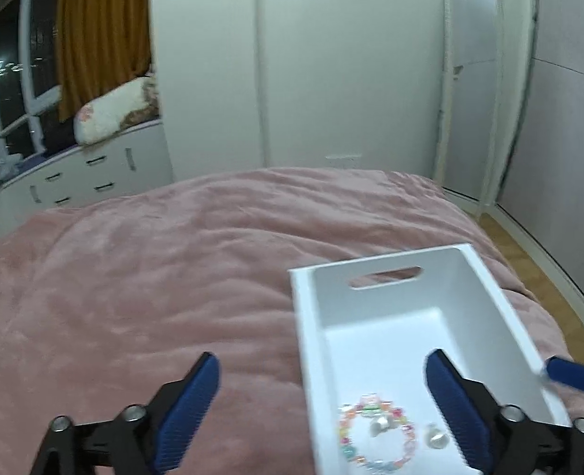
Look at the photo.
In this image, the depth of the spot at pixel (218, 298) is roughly 0.360m.
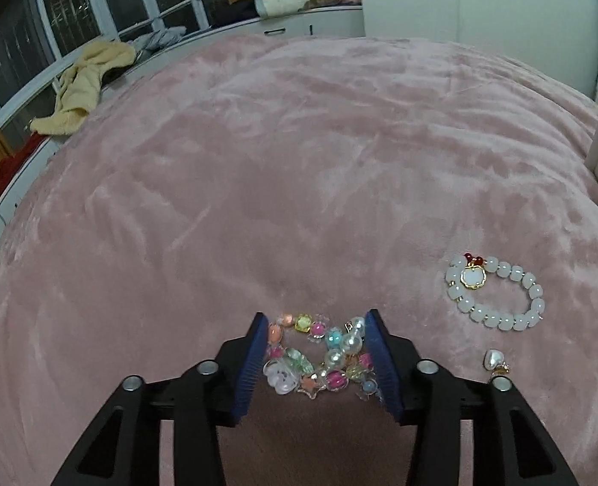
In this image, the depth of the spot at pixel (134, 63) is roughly 1.203m.
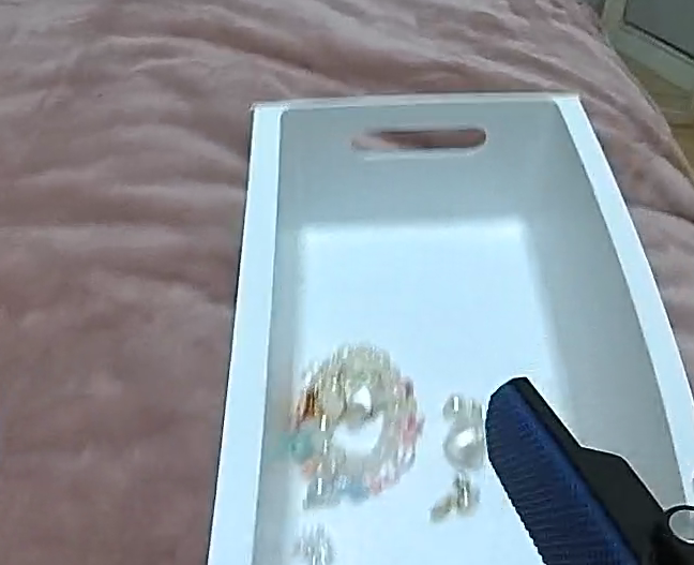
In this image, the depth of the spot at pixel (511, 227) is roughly 0.416m.
